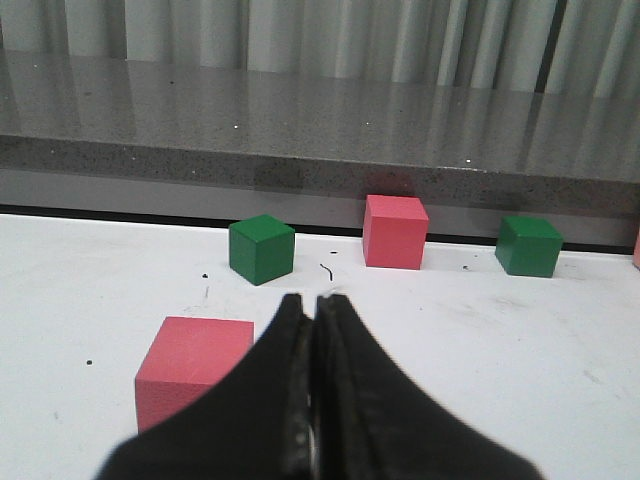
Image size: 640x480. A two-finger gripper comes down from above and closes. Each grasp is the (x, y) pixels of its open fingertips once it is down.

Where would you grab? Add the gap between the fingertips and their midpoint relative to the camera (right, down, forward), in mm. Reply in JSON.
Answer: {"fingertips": [[222, 254], [299, 251]], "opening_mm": 78, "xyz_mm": [-60, 36, 498]}

